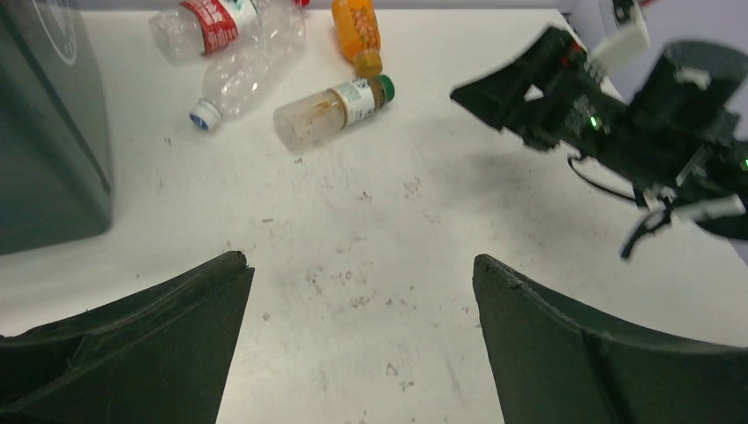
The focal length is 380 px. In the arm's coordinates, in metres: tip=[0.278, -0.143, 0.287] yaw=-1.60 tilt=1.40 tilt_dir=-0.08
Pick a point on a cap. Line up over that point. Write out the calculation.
Cap: at (206, 117)
Spot straight below the gripper: (295, 361)
Error right in the image ≈ -0.135 m
Error up in the image ≈ 0.257 m
Image right, in the arm's axes = (cos(yaw), sin(yaw)) = (cos(-1.60), sin(-1.60)) = (-0.029, -1.000)
Image up, in the arm's axes = (-sin(yaw), cos(yaw)) = (1.000, -0.029)
Move = error right × image right + error up × image up = -0.135 × (-0.029, -1.000) + 0.257 × (1.000, -0.029) = (0.261, 0.128) m
Goal = tip + move = (0.278, -0.143) + (0.261, 0.128) = (0.539, -0.015) m
Length of the move = √(0.261² + 0.128²) = 0.291 m
Lined up before the move (within 0.02 m)? 0.291 ≥ 0.02, so no
